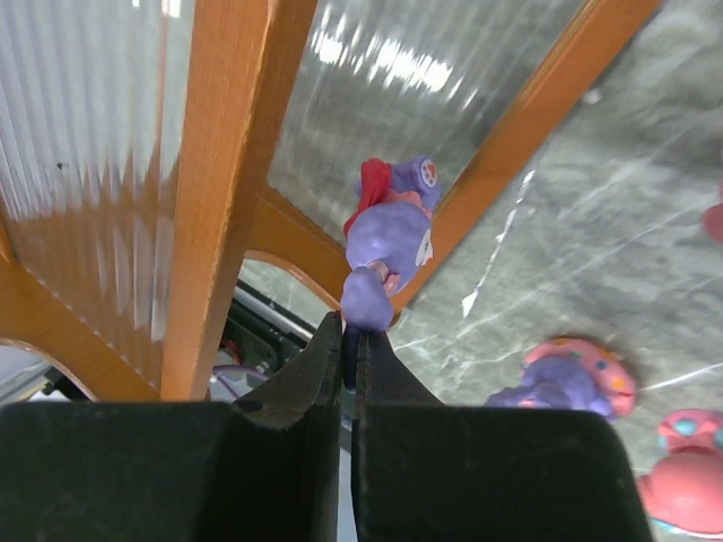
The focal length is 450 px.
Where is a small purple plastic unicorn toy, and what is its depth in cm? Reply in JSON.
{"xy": [388, 232], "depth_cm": 15.0}
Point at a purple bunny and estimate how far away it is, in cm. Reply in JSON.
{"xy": [556, 383], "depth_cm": 22.0}
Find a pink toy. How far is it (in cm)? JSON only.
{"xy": [681, 491], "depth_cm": 21.2}
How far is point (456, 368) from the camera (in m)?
0.324
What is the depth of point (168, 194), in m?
0.110
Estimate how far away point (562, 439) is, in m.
0.032
